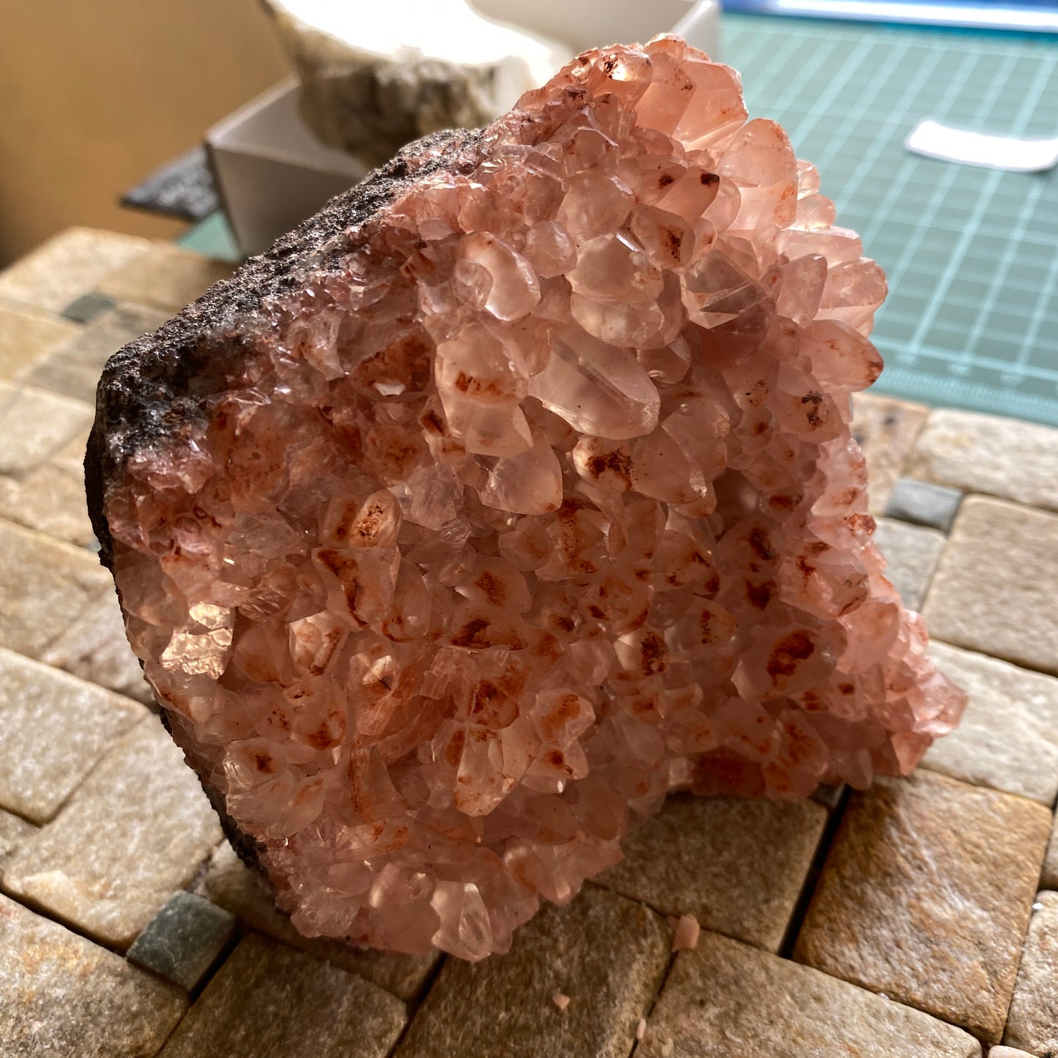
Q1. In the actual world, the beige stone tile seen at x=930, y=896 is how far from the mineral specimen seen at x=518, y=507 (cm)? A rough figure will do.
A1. 10 cm

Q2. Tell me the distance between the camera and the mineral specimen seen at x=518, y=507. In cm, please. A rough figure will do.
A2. 24 cm

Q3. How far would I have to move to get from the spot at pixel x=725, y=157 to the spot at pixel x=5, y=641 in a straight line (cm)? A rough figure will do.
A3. 17 cm

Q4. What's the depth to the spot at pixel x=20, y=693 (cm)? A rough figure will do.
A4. 32 cm

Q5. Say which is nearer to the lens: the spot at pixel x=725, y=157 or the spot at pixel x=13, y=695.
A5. The spot at pixel x=725, y=157

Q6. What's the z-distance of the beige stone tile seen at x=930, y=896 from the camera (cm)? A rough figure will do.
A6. 28 cm

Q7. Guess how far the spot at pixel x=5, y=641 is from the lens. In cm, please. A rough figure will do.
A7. 33 cm

